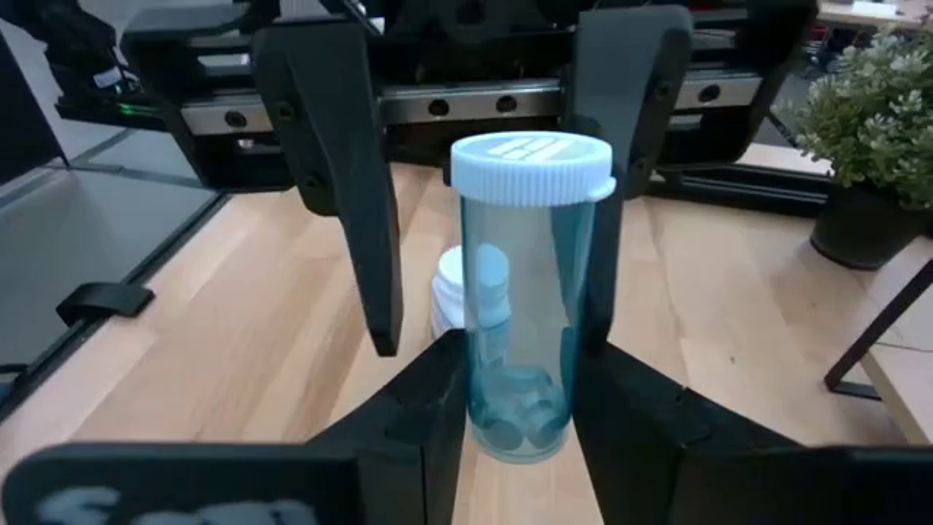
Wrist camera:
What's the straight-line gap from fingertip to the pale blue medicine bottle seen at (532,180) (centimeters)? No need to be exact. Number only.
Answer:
5
